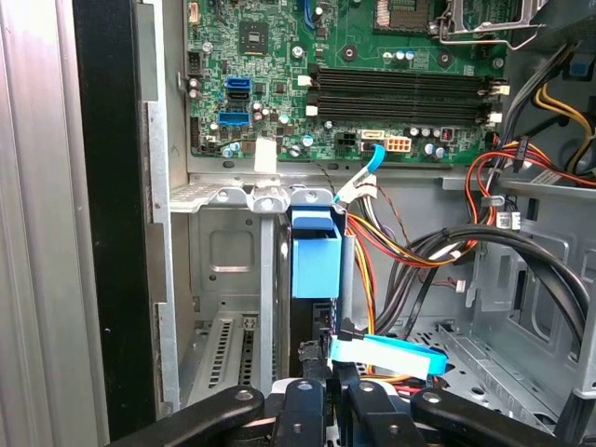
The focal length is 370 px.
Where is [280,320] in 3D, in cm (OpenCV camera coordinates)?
(-0.8, 4.4, 17.3)

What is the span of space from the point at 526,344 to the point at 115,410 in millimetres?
271

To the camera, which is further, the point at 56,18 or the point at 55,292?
the point at 55,292

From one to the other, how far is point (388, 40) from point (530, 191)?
0.506 ft

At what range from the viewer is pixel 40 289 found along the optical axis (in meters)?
0.309

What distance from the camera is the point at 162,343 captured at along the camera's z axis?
15.0 centimetres

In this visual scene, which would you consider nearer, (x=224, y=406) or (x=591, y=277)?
(x=224, y=406)

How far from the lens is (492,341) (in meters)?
0.310

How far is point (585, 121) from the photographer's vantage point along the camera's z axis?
9.99 inches

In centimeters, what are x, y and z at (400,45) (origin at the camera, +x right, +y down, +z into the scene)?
(8.0, -14.1, 28.3)

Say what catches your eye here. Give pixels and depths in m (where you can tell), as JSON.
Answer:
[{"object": "disk", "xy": [317, 264], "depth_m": 0.161}, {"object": "flat blue cable", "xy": [386, 354]}]

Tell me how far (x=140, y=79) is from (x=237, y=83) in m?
0.154

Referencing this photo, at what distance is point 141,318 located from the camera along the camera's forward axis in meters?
0.141

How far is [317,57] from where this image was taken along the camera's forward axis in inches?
11.00

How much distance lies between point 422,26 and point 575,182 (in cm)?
17.1

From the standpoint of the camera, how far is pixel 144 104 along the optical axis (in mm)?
132

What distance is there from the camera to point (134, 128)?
5.04 inches
